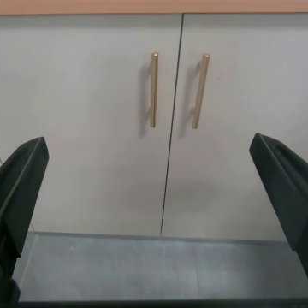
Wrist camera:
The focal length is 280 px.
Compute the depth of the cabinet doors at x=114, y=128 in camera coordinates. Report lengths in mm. 539 mm
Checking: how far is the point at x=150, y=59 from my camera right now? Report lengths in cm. 44.1 cm
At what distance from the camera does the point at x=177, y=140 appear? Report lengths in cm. 56.3 cm
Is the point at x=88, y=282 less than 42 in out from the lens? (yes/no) Yes
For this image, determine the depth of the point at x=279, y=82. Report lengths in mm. 474 mm
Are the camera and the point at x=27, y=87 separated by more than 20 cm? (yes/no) Yes
